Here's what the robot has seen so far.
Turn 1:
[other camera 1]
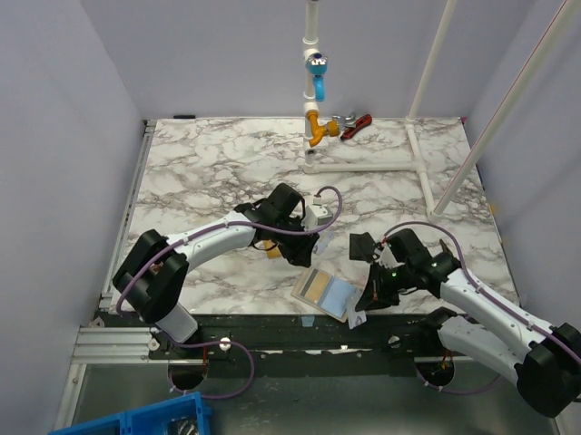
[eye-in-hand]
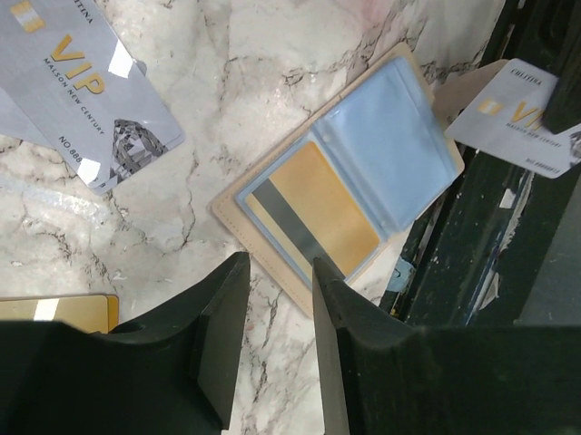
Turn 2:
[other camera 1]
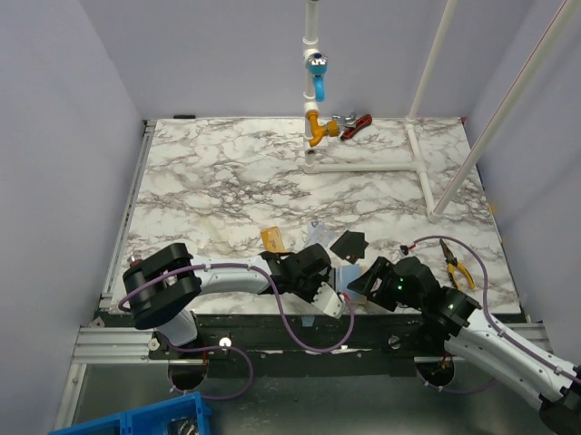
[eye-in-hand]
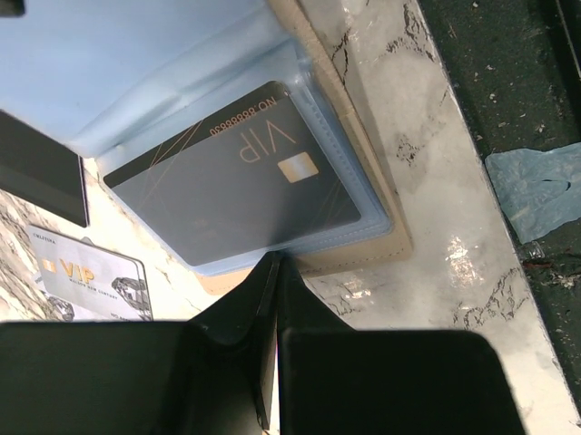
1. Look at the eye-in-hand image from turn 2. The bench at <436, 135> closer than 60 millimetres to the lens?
no
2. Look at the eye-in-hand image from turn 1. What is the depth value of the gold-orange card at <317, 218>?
approx. 217 millimetres
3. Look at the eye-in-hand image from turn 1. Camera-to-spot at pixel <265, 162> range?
approx. 204 millimetres
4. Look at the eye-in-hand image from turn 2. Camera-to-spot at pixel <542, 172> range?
approx. 118 millimetres
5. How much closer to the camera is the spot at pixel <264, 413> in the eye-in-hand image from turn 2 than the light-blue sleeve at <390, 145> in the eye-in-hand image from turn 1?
135 millimetres
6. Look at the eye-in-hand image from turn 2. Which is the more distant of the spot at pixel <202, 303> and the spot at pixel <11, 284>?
the spot at pixel <11, 284>
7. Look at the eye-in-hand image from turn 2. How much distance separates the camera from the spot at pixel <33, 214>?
approx. 211 millimetres
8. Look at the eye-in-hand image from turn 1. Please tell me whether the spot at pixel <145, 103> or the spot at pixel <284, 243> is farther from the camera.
the spot at pixel <284, 243>
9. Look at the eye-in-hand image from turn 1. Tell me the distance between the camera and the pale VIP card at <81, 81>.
approx. 167 millimetres
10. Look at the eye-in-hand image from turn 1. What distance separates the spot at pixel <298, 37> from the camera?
approx. 201 millimetres
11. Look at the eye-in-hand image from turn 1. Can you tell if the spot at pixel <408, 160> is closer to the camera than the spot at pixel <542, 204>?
yes
